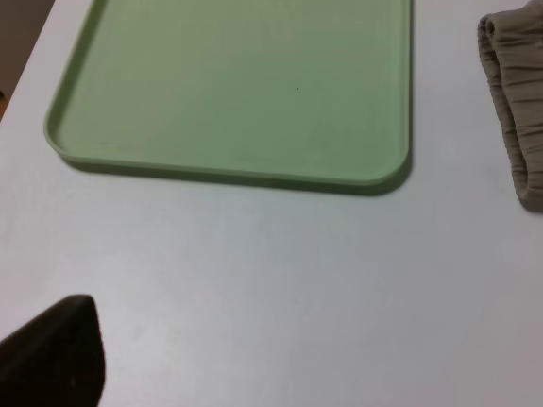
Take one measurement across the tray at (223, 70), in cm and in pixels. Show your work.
Physical size ≈ 26.4 cm
Edge pixels: (64, 74), (409, 74)
Size in the image = 409 − 64 = 345 px
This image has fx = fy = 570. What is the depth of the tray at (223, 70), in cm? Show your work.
Distance from the camera = focal length × physical size ÷ size in the image = 570 × 26.4 ÷ 345 = 43.6 cm
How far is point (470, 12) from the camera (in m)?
0.48
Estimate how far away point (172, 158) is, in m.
0.41
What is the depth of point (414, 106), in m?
0.43
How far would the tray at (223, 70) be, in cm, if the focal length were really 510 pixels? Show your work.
Distance from the camera = focal length × physical size ÷ size in the image = 510 × 26.4 ÷ 345 = 39.0 cm
